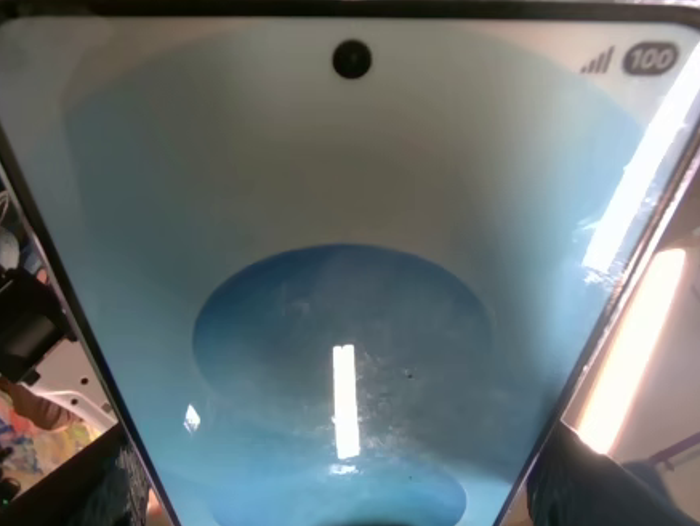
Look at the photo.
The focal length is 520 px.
Q1. Estimate the distance between the camera and the spot at pixel (x=625, y=499).
[A] 17.3cm
[B] 4.0cm
[C] 10.6cm
[D] 6.5cm
A1. D

Q2. Measure the straight-line distance from the spot at pixel (x=215, y=409) to the spot at pixel (x=625, y=499).
[A] 1.3cm
[B] 0.6cm
[C] 2.7cm
[D] 5.7cm
A2. D

Q3. Report the point-to-point distance between the spot at pixel (x=321, y=512) and the spot at pixel (x=699, y=47).
[A] 13.2cm
[B] 4.2cm
[C] 6.2cm
[D] 9.0cm
A3. D

Q4. Along the viewing direction, how far away is the spot at pixel (x=699, y=47)?
[A] 2.7cm
[B] 8.8cm
[C] 4.9cm
A4. C

Q5. Which is farther out, the spot at pixel (x=119, y=242) or the spot at pixel (x=321, y=512)?
[A] the spot at pixel (x=119, y=242)
[B] the spot at pixel (x=321, y=512)
A5. B

Q6. How far is the spot at pixel (x=215, y=409) from me, looking through this camera?
[A] 14.0cm
[B] 7.8cm
A6. B

Q7. How far back from the lens is the spot at pixel (x=370, y=279)?
[A] 6.6cm
[B] 1.6cm
[C] 2.6cm
[D] 4.1cm
A7. A

Q8. I want to know how far the spot at pixel (x=132, y=342) is from the camera.
[A] 3.4cm
[B] 14.8cm
[C] 31.0cm
[D] 7.1cm
A8. D

